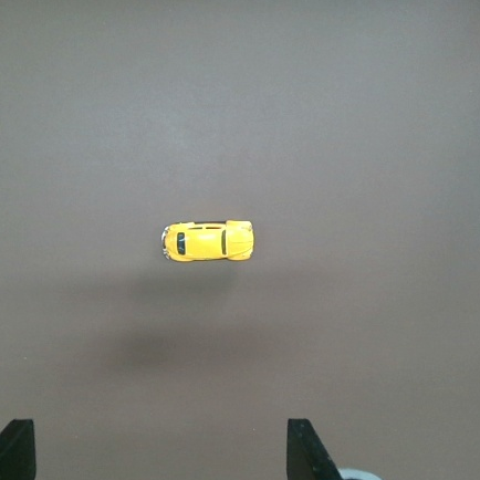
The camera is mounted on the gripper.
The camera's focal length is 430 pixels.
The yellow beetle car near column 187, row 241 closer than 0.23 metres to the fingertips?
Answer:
nope
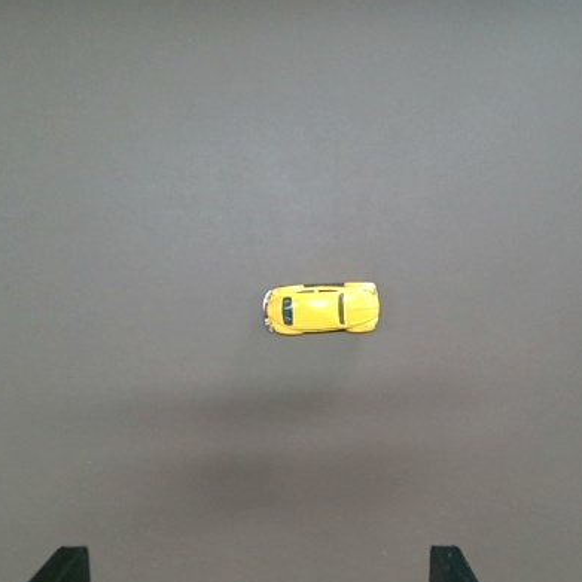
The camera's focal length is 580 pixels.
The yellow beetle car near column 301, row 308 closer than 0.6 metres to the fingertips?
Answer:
yep
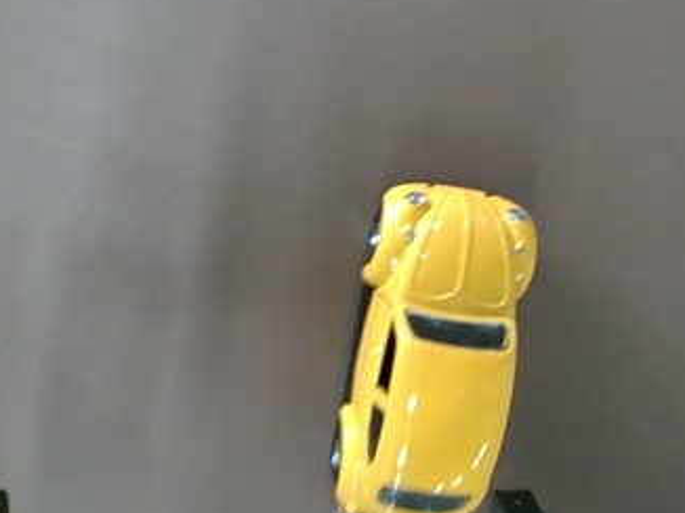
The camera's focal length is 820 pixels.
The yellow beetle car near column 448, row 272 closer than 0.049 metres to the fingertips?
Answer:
nope
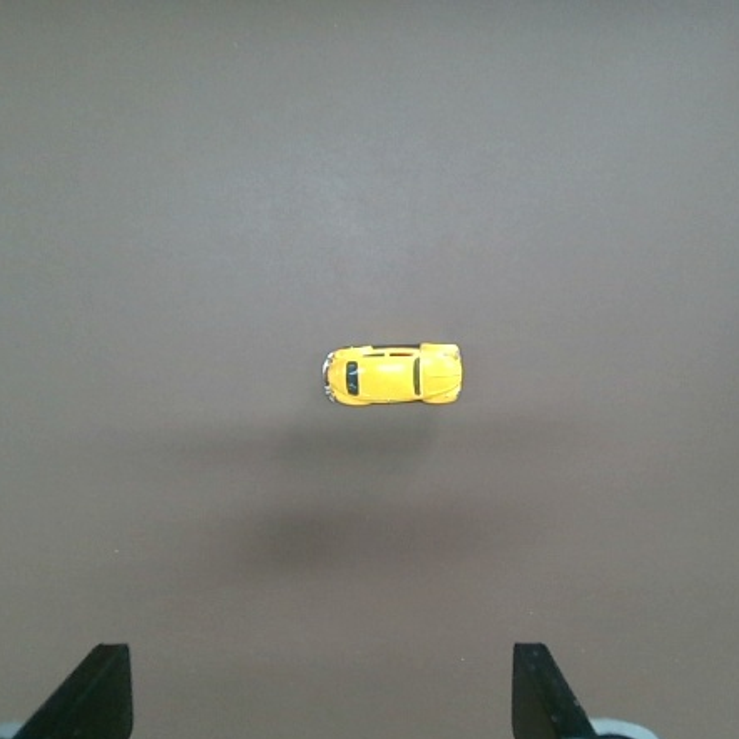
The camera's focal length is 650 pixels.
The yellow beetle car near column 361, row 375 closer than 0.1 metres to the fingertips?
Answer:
nope
